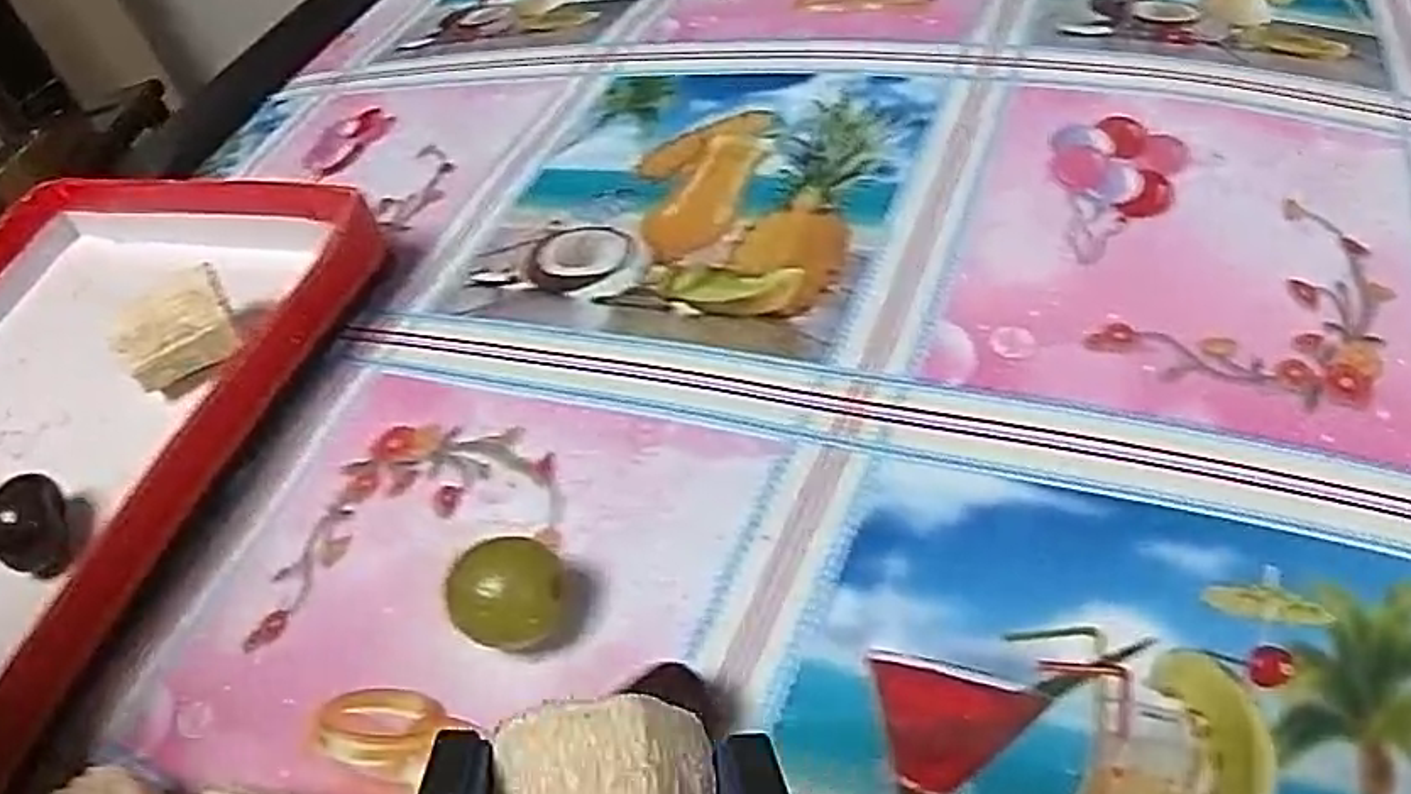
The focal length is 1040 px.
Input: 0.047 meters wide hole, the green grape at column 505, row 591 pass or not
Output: yep
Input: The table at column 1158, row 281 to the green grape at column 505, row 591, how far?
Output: approximately 0.171 meters
